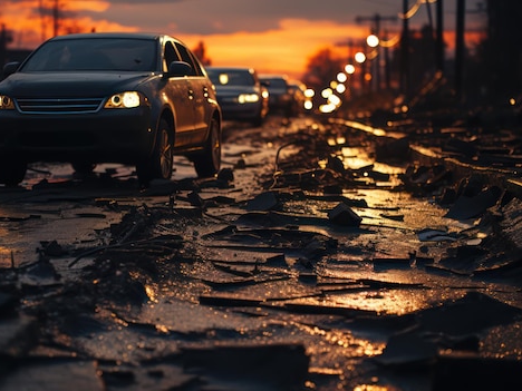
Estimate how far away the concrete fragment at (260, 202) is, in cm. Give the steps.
Edges: (247, 203), (279, 203)
Physical span ≈ 27.3 cm
Span in pixels = 279 − 247 = 32 px
Focal length ≈ 1130 px
Distance = focal length × physical span ÷ span in pixels = 1130 × 27.3 ÷ 32 = 964.0 cm
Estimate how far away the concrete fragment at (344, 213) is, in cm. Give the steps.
Edges: (327, 217), (361, 217)
Physical span ≈ 26.6 cm
Span in pixels = 361 − 327 = 34 px
Distance = focal length × physical span ÷ span in pixels = 1130 × 26.6 ÷ 34 = 884.1 cm
